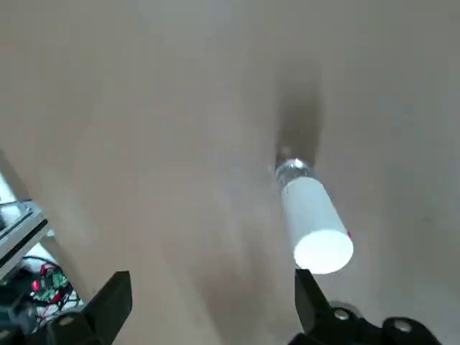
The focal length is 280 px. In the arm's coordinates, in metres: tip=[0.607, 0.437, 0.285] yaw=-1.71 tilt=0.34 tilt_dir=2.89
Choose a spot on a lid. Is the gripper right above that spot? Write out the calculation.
Lid: pixel (314, 223)
Spot straight below the gripper: (232, 128)
Error right in the image ≈ 0.085 m
Error up in the image ≈ -0.047 m
Image right, in the arm's axes = (cos(yaw), sin(yaw)) = (cos(-1.71), sin(-1.71)) = (-0.139, -0.990)
Image up, in the arm's axes = (-sin(yaw), cos(yaw)) = (0.990, -0.139)
Move = error right · image right + error up · image up = 0.085 · (-0.139, -0.990) + (-0.047) · (0.990, -0.139) = (-0.058, -0.078) m
New position = tip + move = (0.607, 0.437) + (-0.058, -0.078) = (0.549, 0.359) m
Distance to move = √((-0.058)² + (-0.078)²) = 0.097 m
Lined up (within 0.02 m)? 0.097 ≥ 0.02, so no
